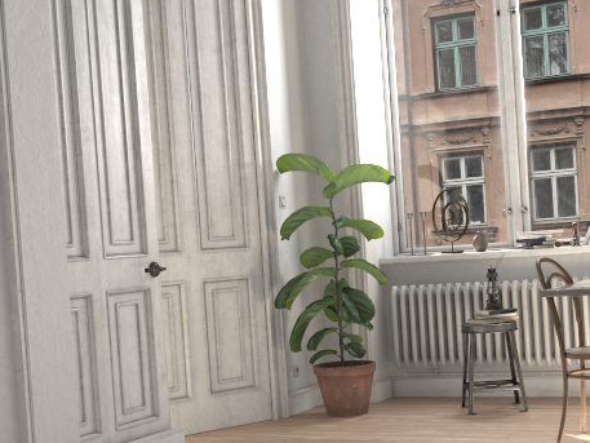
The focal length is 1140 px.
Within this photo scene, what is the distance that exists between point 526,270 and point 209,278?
2039 millimetres

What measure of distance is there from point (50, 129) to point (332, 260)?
8.95ft

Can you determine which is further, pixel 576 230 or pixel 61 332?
pixel 576 230

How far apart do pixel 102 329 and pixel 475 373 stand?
2808mm

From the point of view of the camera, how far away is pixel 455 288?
24.0ft

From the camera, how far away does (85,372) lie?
5.51 meters

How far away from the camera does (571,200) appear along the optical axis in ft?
24.2

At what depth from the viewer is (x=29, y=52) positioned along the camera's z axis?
17.3 feet

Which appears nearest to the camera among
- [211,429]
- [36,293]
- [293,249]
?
[36,293]

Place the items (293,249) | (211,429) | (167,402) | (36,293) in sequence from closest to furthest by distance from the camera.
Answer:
(36,293)
(167,402)
(211,429)
(293,249)

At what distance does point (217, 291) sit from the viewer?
683 cm

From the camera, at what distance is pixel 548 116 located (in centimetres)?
744

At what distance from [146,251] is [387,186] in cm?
240

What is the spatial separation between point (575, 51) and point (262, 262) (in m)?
2.42

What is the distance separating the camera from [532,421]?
6.29 metres

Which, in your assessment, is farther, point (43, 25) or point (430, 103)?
point (430, 103)

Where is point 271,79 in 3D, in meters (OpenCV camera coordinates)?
(-0.15, -0.89, 7.29)

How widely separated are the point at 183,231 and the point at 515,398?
228 cm

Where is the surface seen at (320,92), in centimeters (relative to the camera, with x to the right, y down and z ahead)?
(17, -85, 764)

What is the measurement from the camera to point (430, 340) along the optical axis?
7.39 metres

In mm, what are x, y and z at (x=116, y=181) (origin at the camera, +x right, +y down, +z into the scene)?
(-903, -201, 5849)

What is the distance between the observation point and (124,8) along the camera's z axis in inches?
237
